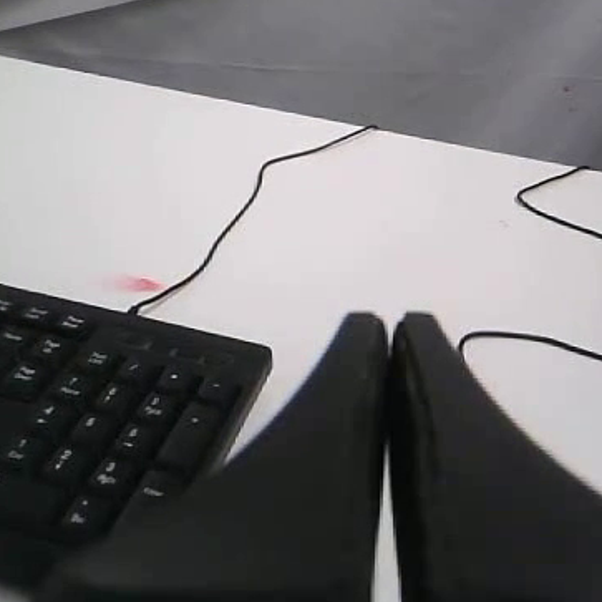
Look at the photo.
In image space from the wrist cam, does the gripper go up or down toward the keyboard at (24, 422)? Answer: down
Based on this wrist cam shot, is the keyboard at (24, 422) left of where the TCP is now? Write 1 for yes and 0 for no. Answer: 1
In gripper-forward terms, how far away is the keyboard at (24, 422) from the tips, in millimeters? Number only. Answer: 186
